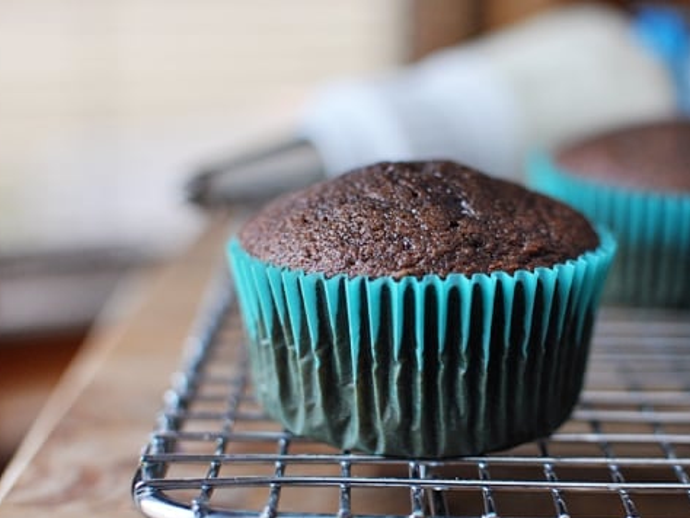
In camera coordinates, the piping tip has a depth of 42.9 centimeters.
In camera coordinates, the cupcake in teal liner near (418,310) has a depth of 25.9 centimeters.
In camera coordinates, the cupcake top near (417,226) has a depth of 26.9 centimeters.
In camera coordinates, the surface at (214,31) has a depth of 57.9 centimeters.
